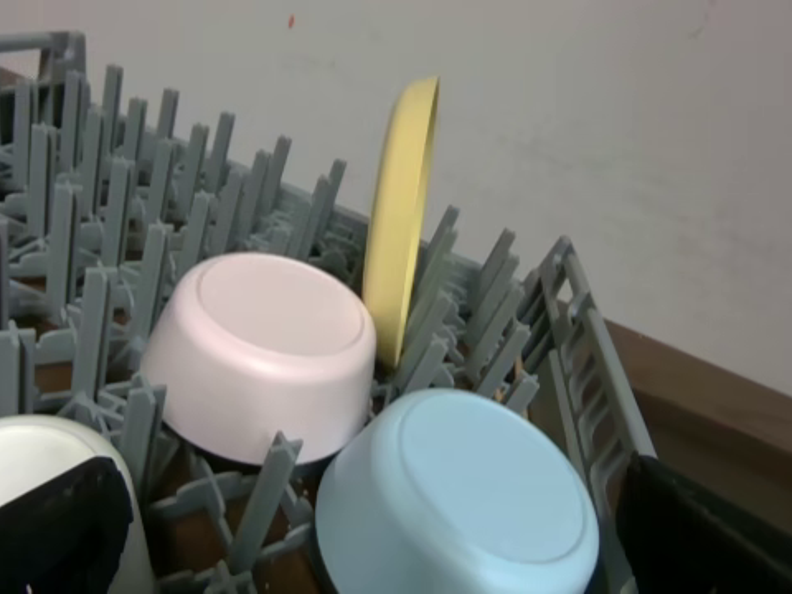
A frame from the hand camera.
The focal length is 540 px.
sideways offset the white bowl near (259,353) vs gripper
A. 4.3 centimetres right
B. 4.3 centimetres left
=> B. 4.3 centimetres left
What's the distance from the claw tips to the light blue bowl near (454,505)?
A. 10.9 centimetres
B. 49.1 centimetres
C. 23.1 centimetres
D. 104.1 centimetres
=> A. 10.9 centimetres
What is the remaining forward travel for the fingers to reach the white bowl near (259,353)?
A. 11.9 centimetres
B. 6.2 centimetres
=> A. 11.9 centimetres
